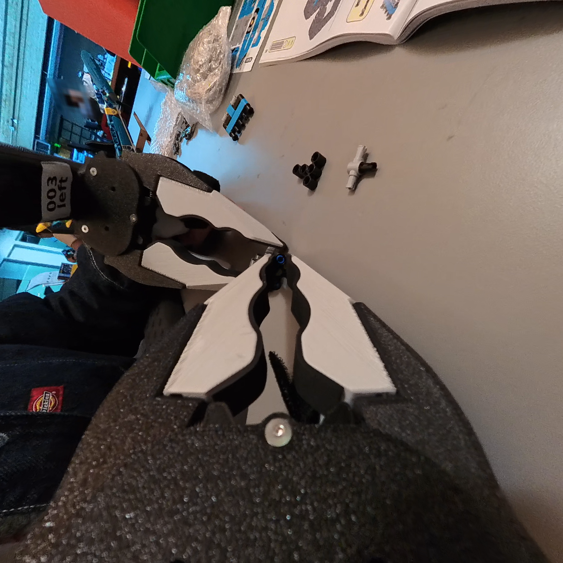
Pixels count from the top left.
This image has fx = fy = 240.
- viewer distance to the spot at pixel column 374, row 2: 138 millimeters
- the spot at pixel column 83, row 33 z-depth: 633 millimeters
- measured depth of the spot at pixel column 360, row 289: 128 millimeters
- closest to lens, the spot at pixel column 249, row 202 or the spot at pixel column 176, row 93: The spot at pixel column 249, row 202
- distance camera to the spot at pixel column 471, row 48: 107 millimeters
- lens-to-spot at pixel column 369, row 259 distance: 127 millimeters
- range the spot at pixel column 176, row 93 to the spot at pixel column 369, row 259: 391 millimeters
